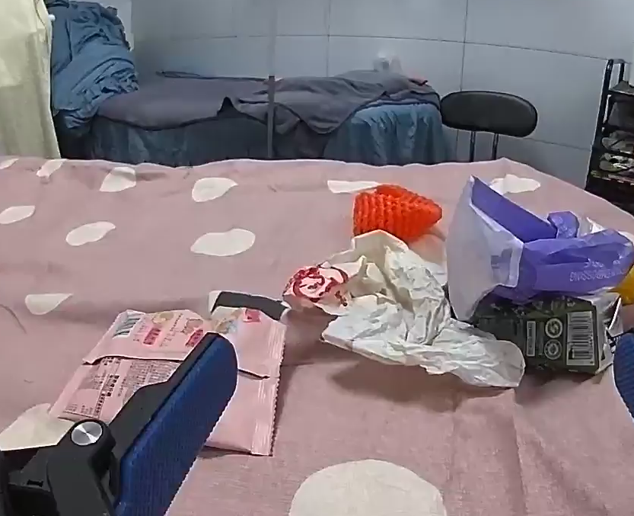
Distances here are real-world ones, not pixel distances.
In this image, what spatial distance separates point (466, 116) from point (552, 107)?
285mm

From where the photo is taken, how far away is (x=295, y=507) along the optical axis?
189 millimetres

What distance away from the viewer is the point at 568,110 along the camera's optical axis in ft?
4.129

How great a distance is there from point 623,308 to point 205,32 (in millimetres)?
2451

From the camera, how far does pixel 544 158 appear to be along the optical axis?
1.370 metres

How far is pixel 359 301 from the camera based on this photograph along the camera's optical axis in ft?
1.023

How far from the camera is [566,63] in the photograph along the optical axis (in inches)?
47.47

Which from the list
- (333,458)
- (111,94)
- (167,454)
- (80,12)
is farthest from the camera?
(80,12)

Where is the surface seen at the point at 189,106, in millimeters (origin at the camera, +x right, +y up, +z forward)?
(-418, 458, 1392)

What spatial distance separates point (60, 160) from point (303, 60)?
133.6cm

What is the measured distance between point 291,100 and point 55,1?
2042 mm

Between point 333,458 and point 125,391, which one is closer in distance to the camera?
point 333,458

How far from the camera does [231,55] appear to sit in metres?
2.155

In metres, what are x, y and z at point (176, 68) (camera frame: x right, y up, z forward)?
(-0.869, 1.051, 2.498)

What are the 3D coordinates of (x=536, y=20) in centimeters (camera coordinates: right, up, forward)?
(66.6, 74.7, 121.2)

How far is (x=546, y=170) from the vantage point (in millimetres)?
1377

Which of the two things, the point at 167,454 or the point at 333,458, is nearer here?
the point at 167,454

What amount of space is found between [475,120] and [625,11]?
59.9cm

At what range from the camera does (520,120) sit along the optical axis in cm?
127.0

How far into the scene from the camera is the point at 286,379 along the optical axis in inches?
10.82

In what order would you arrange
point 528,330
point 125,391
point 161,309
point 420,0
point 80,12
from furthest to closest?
point 80,12 > point 420,0 > point 161,309 > point 528,330 > point 125,391

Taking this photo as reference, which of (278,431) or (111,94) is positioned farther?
(111,94)

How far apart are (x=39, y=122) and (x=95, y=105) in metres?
0.361
